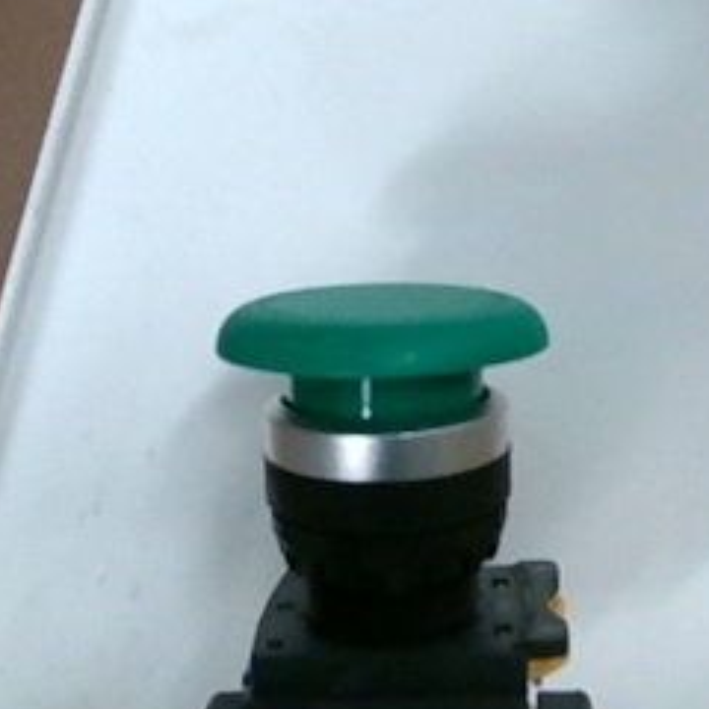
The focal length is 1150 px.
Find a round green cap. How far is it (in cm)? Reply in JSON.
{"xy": [382, 338], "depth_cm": 13.4}
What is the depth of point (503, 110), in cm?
22.3
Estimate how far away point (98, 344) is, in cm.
22.6
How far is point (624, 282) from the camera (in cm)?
23.2
